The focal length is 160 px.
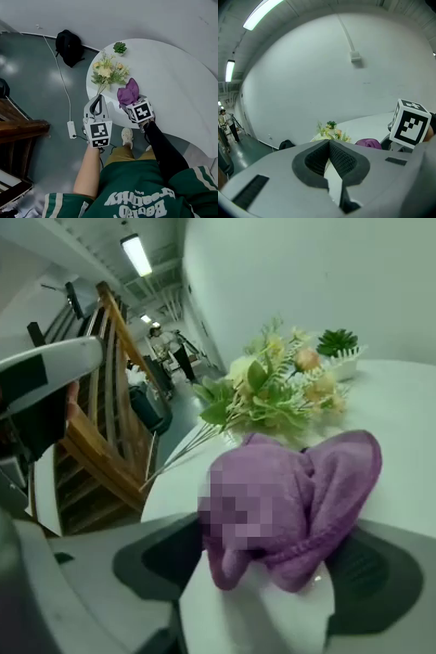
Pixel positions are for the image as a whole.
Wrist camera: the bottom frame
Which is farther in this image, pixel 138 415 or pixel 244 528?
pixel 138 415

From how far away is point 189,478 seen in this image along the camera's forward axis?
0.22m

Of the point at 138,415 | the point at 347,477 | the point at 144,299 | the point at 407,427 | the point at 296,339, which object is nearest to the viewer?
the point at 347,477

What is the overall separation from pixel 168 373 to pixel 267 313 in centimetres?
346.6

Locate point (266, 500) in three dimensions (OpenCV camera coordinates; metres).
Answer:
(0.019, 0.027, 0.064)

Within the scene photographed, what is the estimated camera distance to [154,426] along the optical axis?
2233mm

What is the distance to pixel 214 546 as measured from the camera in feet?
0.25

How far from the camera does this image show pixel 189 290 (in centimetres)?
254.1

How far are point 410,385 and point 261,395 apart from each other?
0.808 feet

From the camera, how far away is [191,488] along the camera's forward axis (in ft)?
0.67

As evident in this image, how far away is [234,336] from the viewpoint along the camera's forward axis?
1.52 m

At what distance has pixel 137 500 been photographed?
110.9 centimetres

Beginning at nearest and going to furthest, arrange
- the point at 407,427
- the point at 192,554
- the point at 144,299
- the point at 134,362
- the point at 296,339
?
the point at 192,554 → the point at 407,427 → the point at 296,339 → the point at 134,362 → the point at 144,299

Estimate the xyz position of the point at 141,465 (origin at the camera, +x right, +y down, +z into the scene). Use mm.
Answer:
(-720, 273, 1540)

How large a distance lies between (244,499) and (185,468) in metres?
0.18

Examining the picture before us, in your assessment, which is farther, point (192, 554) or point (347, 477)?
point (192, 554)

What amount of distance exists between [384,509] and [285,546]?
0.342 ft

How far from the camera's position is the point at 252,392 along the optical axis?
0.18 m

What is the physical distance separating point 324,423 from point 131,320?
5.15 meters

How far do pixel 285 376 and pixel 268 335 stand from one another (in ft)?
0.27

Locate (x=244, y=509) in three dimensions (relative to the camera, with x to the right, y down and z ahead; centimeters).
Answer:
(1.0, 3.2, 6.7)

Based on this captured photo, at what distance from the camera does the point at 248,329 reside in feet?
3.59

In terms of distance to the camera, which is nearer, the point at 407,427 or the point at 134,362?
the point at 407,427
